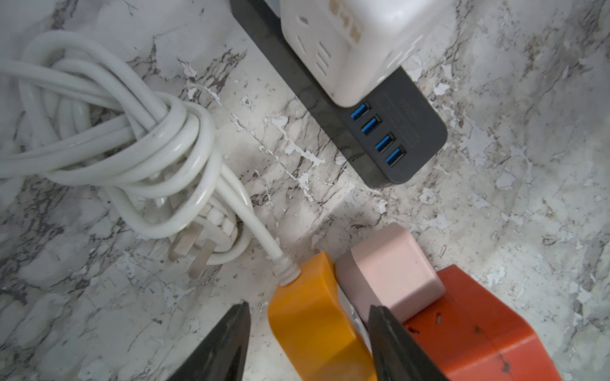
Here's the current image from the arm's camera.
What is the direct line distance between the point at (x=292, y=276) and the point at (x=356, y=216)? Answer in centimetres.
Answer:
6.5 centimetres
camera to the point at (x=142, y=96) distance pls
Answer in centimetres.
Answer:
10.4 centimetres
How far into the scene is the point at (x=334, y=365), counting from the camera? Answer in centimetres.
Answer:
9.5 centimetres
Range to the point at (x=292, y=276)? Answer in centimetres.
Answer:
10.9 centimetres
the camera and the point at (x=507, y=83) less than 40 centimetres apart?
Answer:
Yes
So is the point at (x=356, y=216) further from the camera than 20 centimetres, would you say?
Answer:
No
